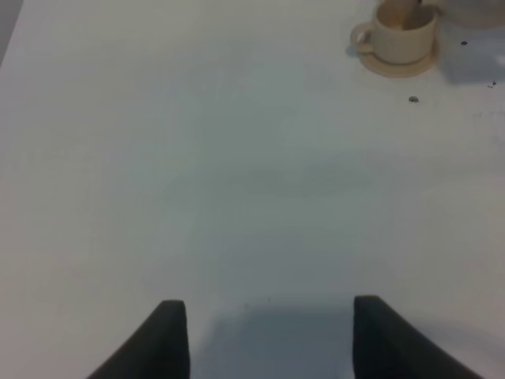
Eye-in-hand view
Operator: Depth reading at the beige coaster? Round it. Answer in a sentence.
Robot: The beige coaster sits about 0.42 m away.
